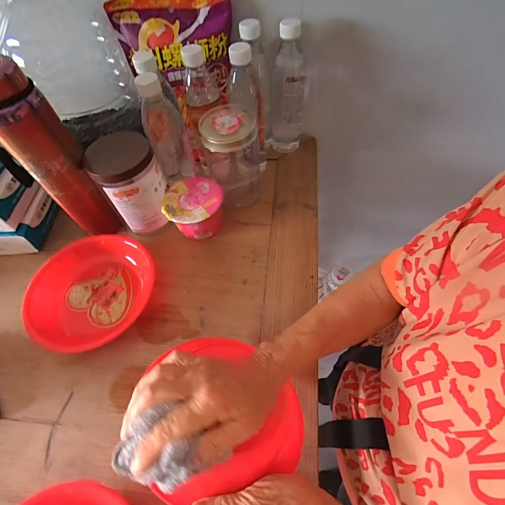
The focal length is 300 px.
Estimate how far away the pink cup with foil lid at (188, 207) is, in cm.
51.7
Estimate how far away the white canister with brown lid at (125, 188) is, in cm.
49.0
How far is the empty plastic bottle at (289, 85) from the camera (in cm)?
55.2
